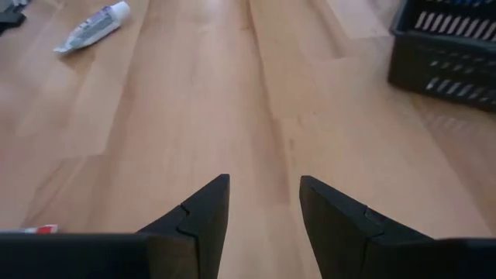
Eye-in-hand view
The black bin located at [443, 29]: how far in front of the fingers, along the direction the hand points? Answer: approximately 163mm
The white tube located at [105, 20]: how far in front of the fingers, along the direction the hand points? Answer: approximately 229mm
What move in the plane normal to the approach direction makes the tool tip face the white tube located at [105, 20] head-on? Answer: left: 176mm, then up: 86mm
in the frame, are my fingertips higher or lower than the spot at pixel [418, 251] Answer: higher
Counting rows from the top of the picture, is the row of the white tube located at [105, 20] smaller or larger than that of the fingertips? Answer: smaller
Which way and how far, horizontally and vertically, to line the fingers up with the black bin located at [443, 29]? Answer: right: 176mm, then up: 72mm
